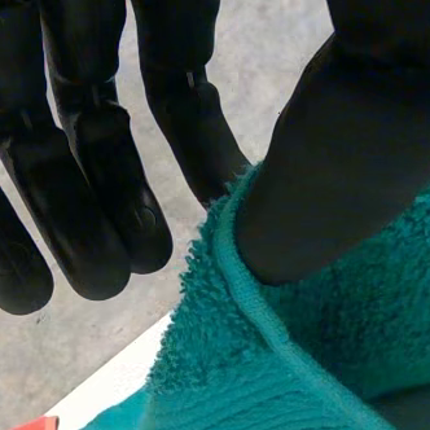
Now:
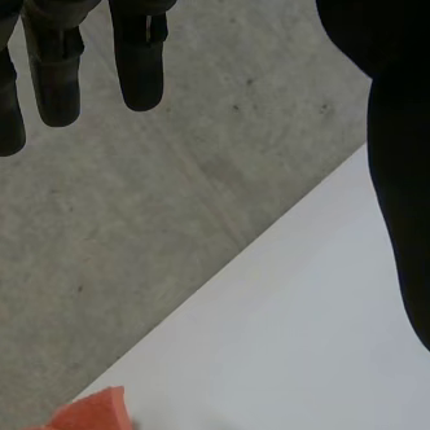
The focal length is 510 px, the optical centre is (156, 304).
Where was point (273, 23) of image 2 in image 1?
[231, 76]
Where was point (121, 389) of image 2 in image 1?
[55, 418]
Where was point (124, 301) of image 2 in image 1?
[81, 333]
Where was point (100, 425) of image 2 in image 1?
out of view
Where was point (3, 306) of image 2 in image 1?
out of view
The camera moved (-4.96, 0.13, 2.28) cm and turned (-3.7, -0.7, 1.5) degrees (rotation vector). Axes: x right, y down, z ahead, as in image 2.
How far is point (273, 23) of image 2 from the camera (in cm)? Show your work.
Match in image 1: (231, 76)
Lens distortion: small
Corrected for the turn = (231, 76) rotated by (3.7, 0.7, -1.5) degrees = (233, 33)
Shift in x = 233 - 273 = -40 px
Pixels from centre = 233 - 156 = 77 px
Depth = (focal length · move right - pixels from centre · move ahead) / shift = (510 · (-4.96) - 77 · 2.28) / (-40) = (-2529.6 - 175.56) / (-40) = -2705.16 / (-40) = 67.6 cm
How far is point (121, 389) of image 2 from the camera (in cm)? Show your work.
Match in image 1: (55, 418)
Lens distortion: small
Corrected for the turn = (55, 418) rotated by (3.7, 0.7, -1.5) degrees = (65, 386)
Shift in x = 65 - 121 = -56 px
Pixels from centre = 65 - 156 = -91 px
Depth = (focal length · move right - pixels from centre · move ahead) / shift = (510 · (-4.96) - (-91) · 2.28) / (-56) = (-2529.6 - (-207.48)) / (-56) = -2322.12 / (-56) = 41.5 cm
